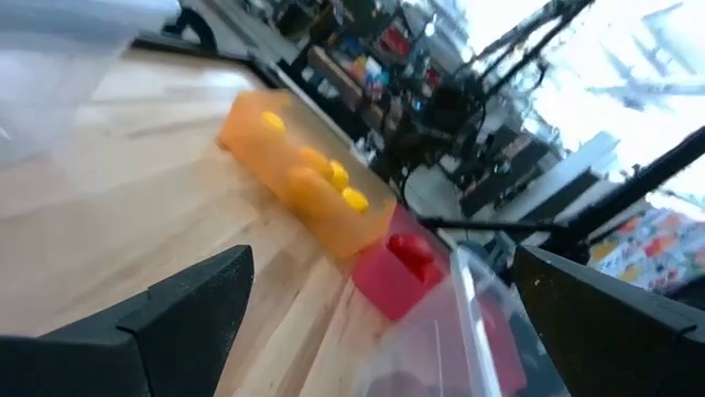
**Tell me the sideways offset of the yellow lemon at (342, 178) relative to the end effector. (Unit: cm)**
Seen from the wrist camera, the yellow lemon at (342, 178) is offset from the fingertips by 3.1 cm to the left.

**Would the yellow lemon at (342, 178) remain out ahead of the end effector after it moves 80 cm forward? Yes or no?**
No

